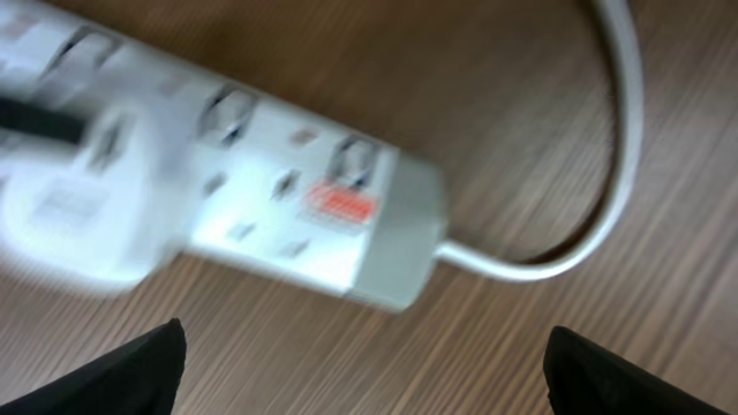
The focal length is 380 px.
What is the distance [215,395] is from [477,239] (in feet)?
0.50

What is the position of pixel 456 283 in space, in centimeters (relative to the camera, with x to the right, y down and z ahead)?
(4.8, 4.0, 19.6)

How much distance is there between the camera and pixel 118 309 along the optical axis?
168 millimetres

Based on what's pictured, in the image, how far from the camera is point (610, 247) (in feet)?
0.70

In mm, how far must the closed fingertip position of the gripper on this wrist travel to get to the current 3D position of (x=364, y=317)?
97

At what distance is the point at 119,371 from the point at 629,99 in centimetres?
25.3

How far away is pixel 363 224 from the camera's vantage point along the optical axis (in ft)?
0.51

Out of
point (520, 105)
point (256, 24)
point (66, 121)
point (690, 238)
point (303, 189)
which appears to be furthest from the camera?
point (690, 238)

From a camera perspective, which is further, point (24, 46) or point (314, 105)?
point (314, 105)

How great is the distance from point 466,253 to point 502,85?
0.290 feet

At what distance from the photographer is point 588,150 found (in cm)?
20.5

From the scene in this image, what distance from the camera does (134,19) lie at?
160mm

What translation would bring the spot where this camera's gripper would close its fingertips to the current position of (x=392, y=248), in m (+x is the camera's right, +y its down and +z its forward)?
(0.012, -0.017, 0.065)

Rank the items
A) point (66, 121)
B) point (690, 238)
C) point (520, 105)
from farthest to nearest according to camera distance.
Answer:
point (690, 238)
point (520, 105)
point (66, 121)

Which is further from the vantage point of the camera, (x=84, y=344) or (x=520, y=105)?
(x=520, y=105)

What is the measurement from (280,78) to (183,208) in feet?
0.26

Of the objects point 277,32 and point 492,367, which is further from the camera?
point 492,367

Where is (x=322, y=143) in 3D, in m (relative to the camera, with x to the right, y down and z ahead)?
(-0.017, -0.025, 0.150)

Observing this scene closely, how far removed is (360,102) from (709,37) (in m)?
0.21

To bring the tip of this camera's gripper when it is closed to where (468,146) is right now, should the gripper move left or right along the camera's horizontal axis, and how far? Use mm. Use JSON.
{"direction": "right", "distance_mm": 53}

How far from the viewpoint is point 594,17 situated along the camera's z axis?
0.20 meters

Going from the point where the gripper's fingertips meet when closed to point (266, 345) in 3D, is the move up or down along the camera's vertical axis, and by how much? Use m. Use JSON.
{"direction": "down", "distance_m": 0.033}

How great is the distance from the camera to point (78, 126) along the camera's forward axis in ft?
0.35

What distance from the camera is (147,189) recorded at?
0.11 m

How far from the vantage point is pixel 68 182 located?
0.350ft

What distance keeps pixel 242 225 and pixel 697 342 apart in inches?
10.92

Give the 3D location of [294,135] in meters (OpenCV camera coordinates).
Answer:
(-0.028, -0.028, 0.148)
